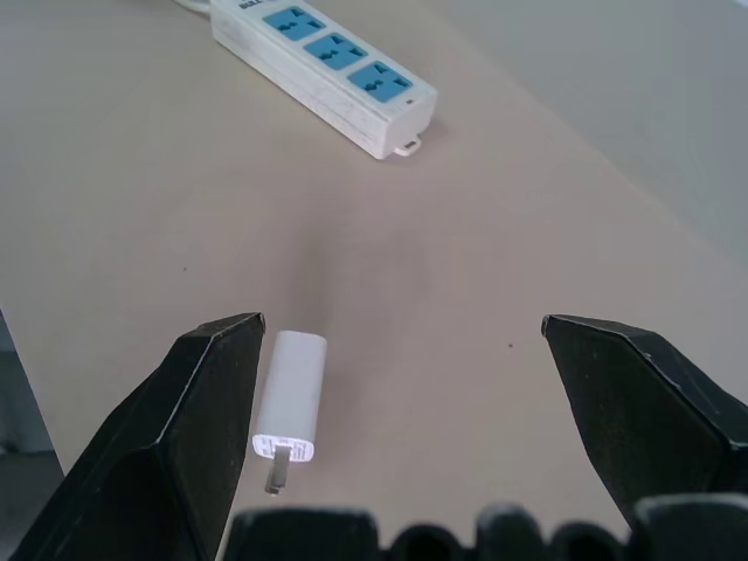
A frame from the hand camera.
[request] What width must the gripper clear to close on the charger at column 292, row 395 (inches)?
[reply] 0.8 in
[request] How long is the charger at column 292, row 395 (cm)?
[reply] 6.2 cm
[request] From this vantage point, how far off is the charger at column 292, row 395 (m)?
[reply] 0.178 m
